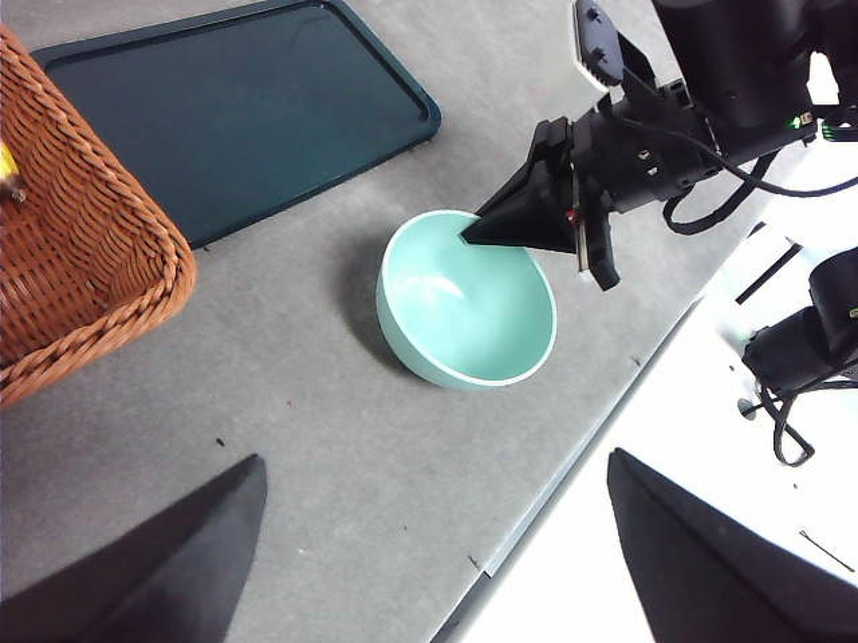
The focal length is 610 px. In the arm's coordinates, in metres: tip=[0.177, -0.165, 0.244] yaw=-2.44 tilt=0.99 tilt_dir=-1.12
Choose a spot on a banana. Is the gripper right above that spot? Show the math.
Banana: at (10, 177)
Spot straight below the gripper: (279, 623)
Offset right in the image ≈ -0.165 m
Offset up in the image ≈ 0.183 m
Image right, in the arm's axes = (cos(yaw), sin(yaw)) = (cos(-2.44), sin(-2.44)) = (-0.764, -0.645)
Image up, in the arm's axes = (-sin(yaw), cos(yaw)) = (0.645, -0.764)
Move = offset right × image right + offset up × image up = -0.165 × (-0.764, -0.645) + 0.183 × (0.645, -0.764) = (0.244, -0.033) m
Goal = tip + move = (0.177, -0.165) + (0.244, -0.033) = (0.421, -0.198) m
Distance to move = √(0.244² + (-0.033)²) = 0.246 m
Lined up (within 0.02 m)? 0.246 ≥ 0.02, so no
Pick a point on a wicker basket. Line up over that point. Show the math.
Wicker basket: at (97, 267)
Spot straight below the gripper: (279, 623)
Offset right in the image ≈ -0.123 m
Offset up in the image ≈ 0.160 m
Image right, in the arm's axes = (cos(yaw), sin(yaw)) = (cos(-2.44), sin(-2.44)) = (-0.764, -0.645)
Image up, in the arm's axes = (-sin(yaw), cos(yaw)) = (0.645, -0.764)
Move = offset right × image right + offset up × image up = -0.123 × (-0.764, -0.645) + 0.160 × (0.645, -0.764) = (0.197, -0.043) m
Goal = tip + move = (0.177, -0.165) + (0.197, -0.043) = (0.374, -0.208) m
Distance to move = √(0.197² + (-0.043)²) = 0.202 m
Lined up before the move (within 0.02 m)? 0.202 ≥ 0.02, so no
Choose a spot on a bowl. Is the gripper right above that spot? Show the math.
Bowl: at (465, 311)
Spot straight below the gripper: (279, 623)
Offset right in the image ≈ 0.103 m
Offset up in the image ≈ 0.206 m
Image right, in the arm's axes = (cos(yaw), sin(yaw)) = (cos(-2.44), sin(-2.44)) = (-0.764, -0.645)
Image up, in the arm's axes = (-sin(yaw), cos(yaw)) = (0.645, -0.764)
Move = offset right × image right + offset up × image up = 0.103 × (-0.764, -0.645) + 0.206 × (0.645, -0.764) = (0.054, -0.224) m
Goal = tip + move = (0.177, -0.165) + (0.054, -0.224) = (0.231, -0.389) m
Distance to move = √(0.054² + (-0.224)²) = 0.230 m
Lined up (within 0.02 m)? 0.230 ≥ 0.02, so no
